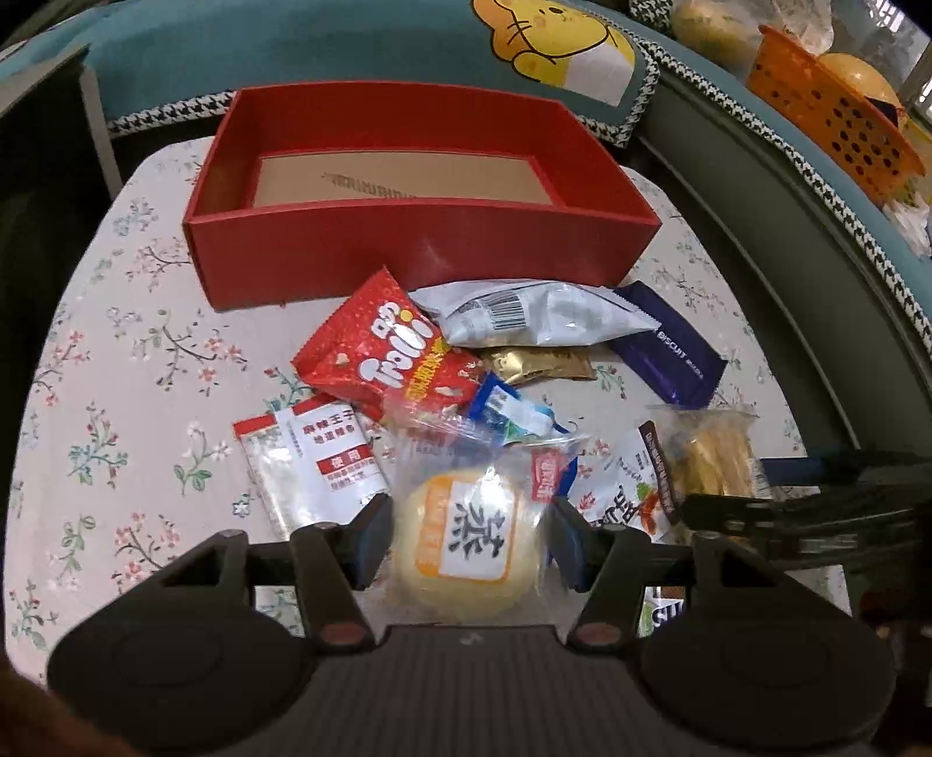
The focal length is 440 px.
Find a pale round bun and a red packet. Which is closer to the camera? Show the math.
Pale round bun: pixel (461, 600), depth ≈ 13.2 cm
Red packet: pixel (377, 348), depth ≈ 22.0 cm
Compare the depths: 13.2 < 22.0
Answer: pale round bun
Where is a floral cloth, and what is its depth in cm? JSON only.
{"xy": [131, 466], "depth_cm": 17.6}
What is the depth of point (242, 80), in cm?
30.9
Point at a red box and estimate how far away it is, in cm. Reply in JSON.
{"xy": [487, 185], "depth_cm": 33.8}
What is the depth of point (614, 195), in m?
0.288
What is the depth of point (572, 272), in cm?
28.4
